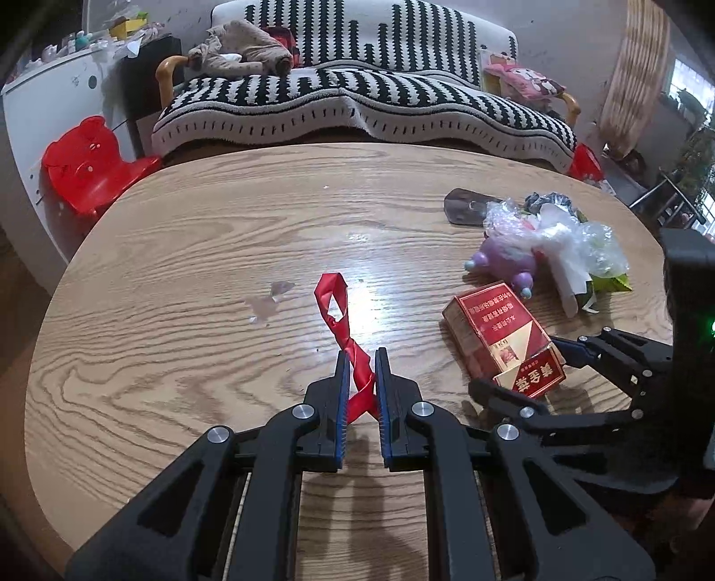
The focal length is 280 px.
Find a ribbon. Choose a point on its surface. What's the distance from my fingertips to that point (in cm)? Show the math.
Where the fingertips would meet: at (357, 361), depth ≈ 13.1 cm
Ribbon: at (331, 285), depth ≈ 13.3 cm
Forward = object depth - fingertip depth = 13.3 - 13.1 = 0.2 cm
Right of the fingertips ≈ -1.3 cm
Down from the fingertips ≈ -3.7 cm
Total distance = √(forward² + right² + down²) = √(0.2² + (-1.3)² + (-3.7)²) = 3.9 cm
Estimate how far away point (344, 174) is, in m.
0.318
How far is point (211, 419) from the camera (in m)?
0.137
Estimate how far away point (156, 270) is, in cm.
20.5
